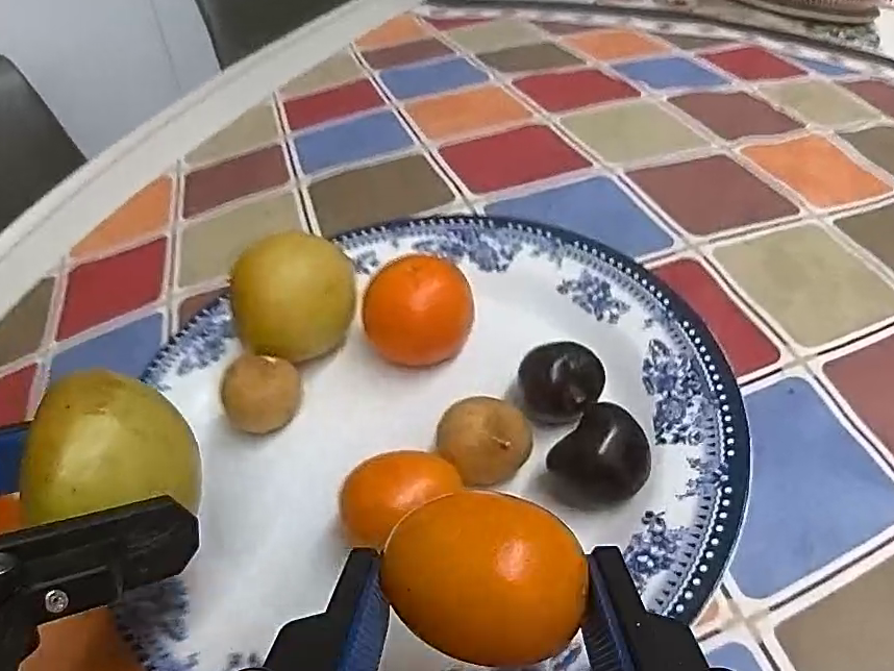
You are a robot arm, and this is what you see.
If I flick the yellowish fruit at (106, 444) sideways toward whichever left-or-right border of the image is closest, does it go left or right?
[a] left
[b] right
[a]
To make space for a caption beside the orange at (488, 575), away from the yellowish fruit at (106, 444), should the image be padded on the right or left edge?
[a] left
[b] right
[b]
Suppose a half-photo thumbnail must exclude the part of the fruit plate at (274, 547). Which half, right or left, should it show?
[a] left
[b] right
[b]
